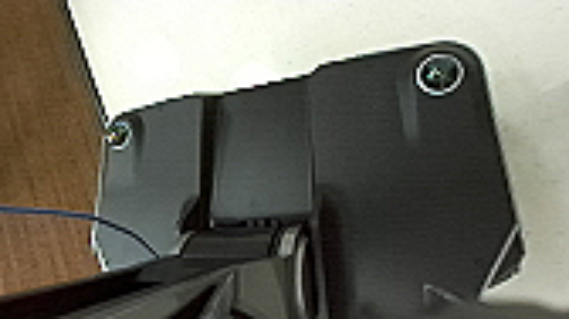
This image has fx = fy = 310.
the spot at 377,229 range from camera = 387 mm.
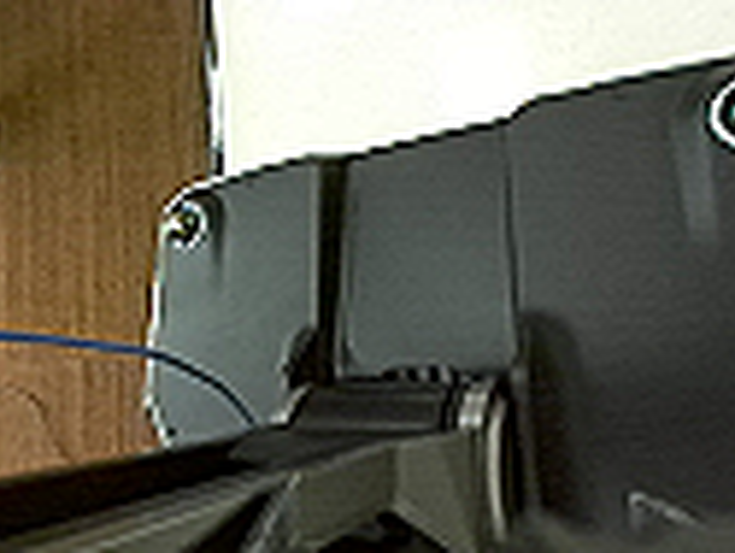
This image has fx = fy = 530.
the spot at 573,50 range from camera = 688 mm.
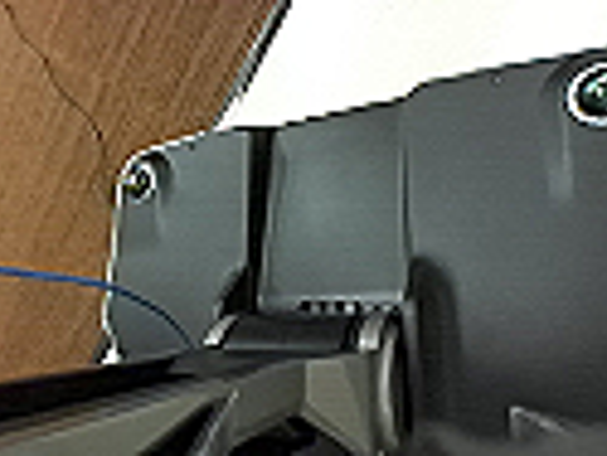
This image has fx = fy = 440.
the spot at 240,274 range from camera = 522 mm.
